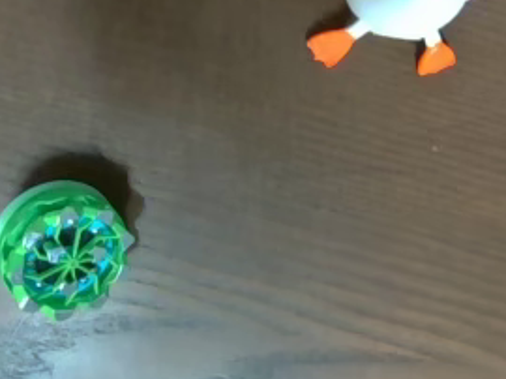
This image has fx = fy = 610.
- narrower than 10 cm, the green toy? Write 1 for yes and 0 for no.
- 1
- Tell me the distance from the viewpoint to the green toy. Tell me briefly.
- Measured from the camera, the green toy is 22.9 cm away.
